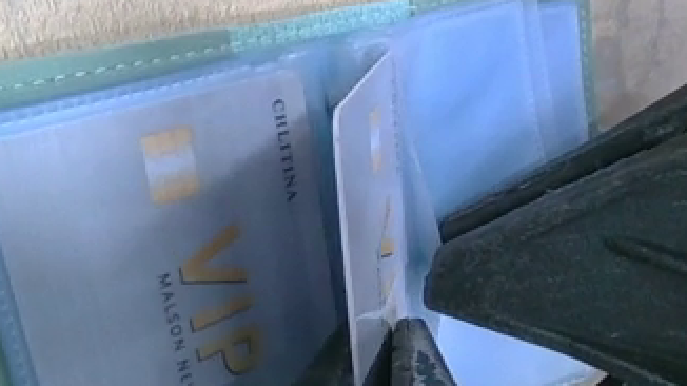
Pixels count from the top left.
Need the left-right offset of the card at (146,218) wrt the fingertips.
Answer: 1.4 in to the left.
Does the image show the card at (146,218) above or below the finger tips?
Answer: Above.
